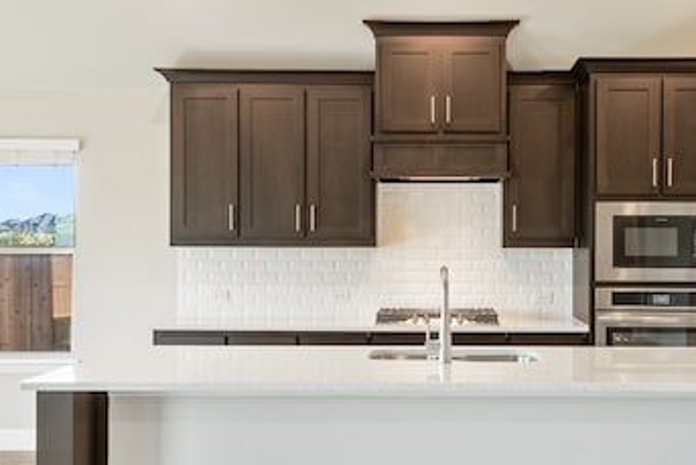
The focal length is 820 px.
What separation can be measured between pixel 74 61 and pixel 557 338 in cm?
352

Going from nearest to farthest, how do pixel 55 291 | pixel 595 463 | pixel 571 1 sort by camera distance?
pixel 595 463, pixel 571 1, pixel 55 291

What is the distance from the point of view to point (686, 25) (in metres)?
4.91

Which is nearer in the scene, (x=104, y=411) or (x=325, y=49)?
(x=104, y=411)

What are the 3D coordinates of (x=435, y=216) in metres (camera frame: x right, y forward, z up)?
(0.59, 5.46, 0.11)

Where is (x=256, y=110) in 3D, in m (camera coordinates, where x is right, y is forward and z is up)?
(-0.56, 5.21, 0.76)

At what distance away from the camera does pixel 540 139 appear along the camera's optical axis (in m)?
5.07

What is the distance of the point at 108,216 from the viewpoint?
5.63m

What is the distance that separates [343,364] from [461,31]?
2.62 m

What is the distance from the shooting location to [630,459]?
289 centimetres

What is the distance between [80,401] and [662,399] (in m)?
2.07

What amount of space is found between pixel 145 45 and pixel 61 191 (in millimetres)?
1207

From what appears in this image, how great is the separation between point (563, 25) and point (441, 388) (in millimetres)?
3083

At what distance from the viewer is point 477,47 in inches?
194

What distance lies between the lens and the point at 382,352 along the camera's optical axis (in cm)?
351

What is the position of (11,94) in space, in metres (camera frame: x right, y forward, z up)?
(-2.21, 5.69, 0.91)

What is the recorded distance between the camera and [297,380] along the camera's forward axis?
8.98 ft

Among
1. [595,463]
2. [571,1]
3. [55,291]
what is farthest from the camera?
[55,291]

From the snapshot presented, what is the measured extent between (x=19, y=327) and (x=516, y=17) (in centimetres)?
393

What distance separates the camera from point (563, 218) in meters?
5.07

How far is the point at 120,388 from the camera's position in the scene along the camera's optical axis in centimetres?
276

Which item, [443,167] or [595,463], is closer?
[595,463]
